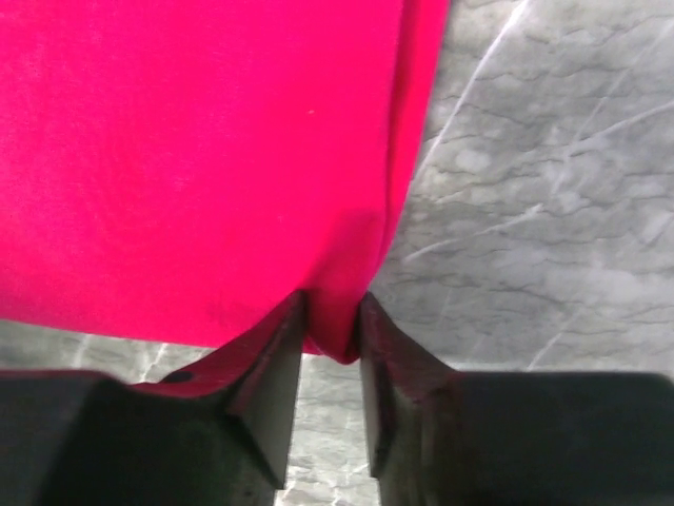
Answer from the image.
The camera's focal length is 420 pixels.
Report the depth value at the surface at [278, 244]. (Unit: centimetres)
14 cm.

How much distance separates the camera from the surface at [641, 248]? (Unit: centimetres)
13 cm.

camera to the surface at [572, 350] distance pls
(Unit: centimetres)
15 cm.

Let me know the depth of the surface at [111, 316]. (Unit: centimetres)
16 cm.

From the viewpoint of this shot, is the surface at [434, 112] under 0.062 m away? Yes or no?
No.

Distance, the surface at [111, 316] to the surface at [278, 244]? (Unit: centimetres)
8 cm.

